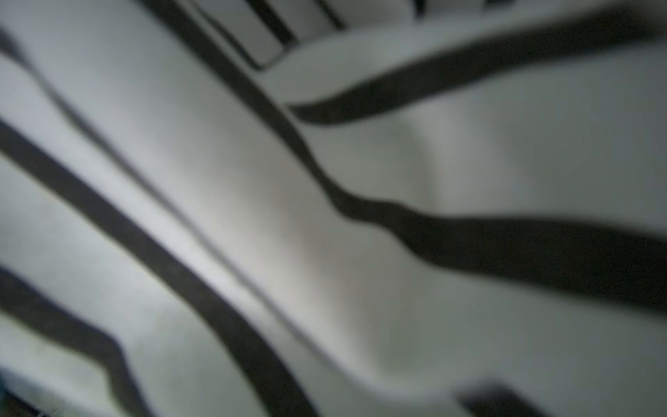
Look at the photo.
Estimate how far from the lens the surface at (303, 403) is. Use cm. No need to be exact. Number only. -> 7
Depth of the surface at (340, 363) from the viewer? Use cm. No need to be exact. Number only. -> 7
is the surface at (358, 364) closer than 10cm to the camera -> yes
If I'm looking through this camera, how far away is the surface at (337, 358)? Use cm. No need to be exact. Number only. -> 8
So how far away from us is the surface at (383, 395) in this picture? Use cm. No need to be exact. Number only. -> 8
